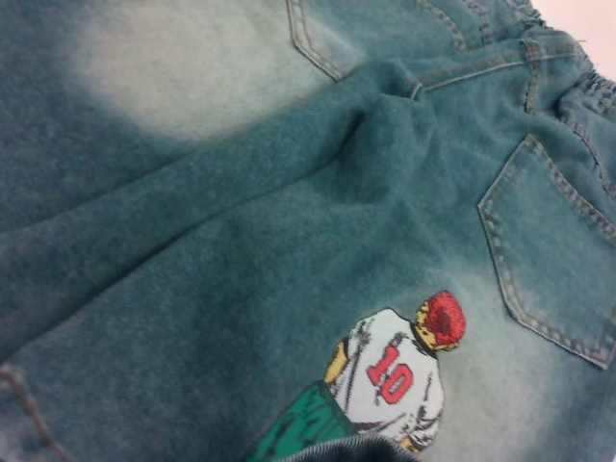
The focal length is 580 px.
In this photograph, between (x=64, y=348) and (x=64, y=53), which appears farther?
(x=64, y=53)

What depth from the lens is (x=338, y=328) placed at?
0.246m

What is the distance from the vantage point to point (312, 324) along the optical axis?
0.782ft

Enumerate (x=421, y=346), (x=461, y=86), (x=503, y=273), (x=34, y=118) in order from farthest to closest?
1. (x=461, y=86)
2. (x=503, y=273)
3. (x=421, y=346)
4. (x=34, y=118)

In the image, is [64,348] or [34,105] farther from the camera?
[34,105]

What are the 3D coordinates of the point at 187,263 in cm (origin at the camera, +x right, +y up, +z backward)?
(-4.3, -1.1, -22.2)

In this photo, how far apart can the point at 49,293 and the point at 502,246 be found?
0.790ft

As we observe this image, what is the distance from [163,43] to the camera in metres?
0.272

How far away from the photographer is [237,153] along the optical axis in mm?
253

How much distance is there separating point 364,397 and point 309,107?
0.137m

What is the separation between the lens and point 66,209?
0.214 m

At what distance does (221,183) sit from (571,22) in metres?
0.444

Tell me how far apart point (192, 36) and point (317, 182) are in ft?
0.305

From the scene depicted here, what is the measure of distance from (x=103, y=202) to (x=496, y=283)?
0.207 metres

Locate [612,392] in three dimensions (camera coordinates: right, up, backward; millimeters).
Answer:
(170, -87, -324)

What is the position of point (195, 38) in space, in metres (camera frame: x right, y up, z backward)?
(-0.051, 0.094, -0.285)

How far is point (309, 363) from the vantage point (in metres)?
0.232

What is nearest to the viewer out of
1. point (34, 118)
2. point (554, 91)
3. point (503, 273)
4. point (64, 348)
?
point (64, 348)

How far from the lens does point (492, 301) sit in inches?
12.13

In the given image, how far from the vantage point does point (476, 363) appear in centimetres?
28.4

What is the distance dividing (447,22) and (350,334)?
0.262m

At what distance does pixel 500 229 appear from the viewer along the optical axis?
340mm

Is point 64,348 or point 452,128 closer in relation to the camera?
point 64,348
